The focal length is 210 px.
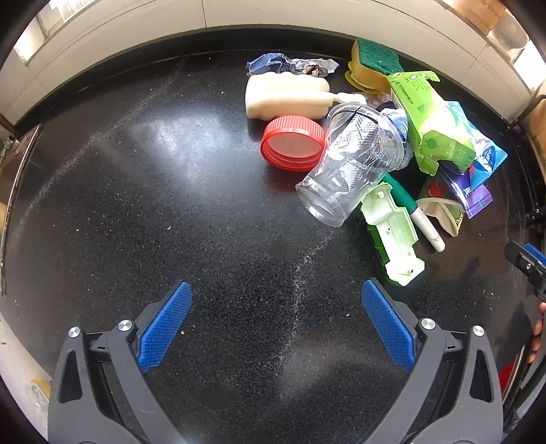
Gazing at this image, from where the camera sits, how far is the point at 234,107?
0.825ft

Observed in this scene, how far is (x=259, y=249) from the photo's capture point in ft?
0.669

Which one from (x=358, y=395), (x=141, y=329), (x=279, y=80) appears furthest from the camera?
(x=279, y=80)

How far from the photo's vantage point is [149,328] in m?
0.067

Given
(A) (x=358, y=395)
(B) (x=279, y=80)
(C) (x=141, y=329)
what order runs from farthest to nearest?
(B) (x=279, y=80)
(A) (x=358, y=395)
(C) (x=141, y=329)

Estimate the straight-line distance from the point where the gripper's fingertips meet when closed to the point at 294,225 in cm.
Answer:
9.0

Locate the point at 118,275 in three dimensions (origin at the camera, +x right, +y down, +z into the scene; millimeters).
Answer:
(-178, 58, 186)

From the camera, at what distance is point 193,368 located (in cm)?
16.5

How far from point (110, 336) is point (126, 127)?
1.052 ft

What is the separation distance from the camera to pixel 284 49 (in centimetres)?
31.2

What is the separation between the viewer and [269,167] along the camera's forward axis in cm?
22.8

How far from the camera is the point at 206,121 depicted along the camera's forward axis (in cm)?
24.5

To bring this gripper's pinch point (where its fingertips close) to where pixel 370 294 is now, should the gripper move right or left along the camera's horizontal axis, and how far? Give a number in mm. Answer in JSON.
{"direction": "right", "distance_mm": 54}

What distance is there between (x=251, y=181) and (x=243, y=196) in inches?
0.77

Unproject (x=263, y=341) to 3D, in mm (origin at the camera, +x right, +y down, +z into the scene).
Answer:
(-11, 112, 179)

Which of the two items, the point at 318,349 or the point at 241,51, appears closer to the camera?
the point at 318,349

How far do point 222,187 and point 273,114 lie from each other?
108 mm

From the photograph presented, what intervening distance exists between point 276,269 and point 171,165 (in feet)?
0.567

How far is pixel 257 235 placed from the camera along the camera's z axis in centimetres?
20.8

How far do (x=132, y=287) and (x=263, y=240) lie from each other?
0.510 ft

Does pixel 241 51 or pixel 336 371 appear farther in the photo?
pixel 241 51

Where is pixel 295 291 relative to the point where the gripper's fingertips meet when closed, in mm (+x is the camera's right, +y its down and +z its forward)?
(20, 30, 63)

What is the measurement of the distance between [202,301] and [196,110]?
0.245 m

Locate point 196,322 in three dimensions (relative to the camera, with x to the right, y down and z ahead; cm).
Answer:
(-7.7, 9.6, 18.1)

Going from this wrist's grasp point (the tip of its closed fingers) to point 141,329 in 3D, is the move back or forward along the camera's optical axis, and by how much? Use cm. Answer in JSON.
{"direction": "back", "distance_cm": 6.5}

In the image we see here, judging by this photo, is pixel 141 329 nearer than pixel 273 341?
Yes

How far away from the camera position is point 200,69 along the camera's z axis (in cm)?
28.1
